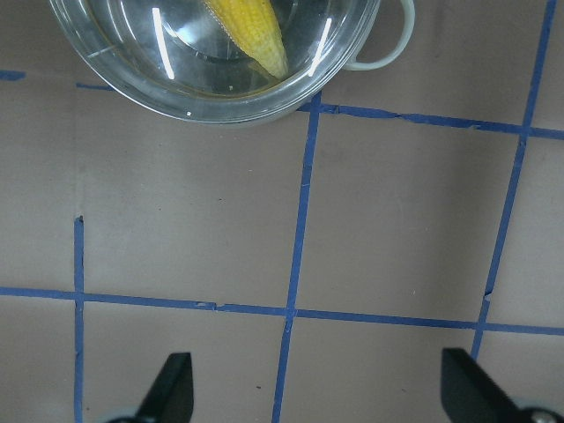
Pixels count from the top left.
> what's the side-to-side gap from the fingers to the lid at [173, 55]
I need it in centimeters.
Should be 11.9 centimeters to the left.
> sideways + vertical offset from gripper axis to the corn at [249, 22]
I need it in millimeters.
It's 40 millimeters to the left and 194 millimeters up in the gripper's frame.
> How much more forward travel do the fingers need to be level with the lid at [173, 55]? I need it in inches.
The lid at [173, 55] is 9.8 inches ahead.
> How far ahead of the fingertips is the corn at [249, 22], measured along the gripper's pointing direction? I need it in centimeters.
18.6 centimeters or so.
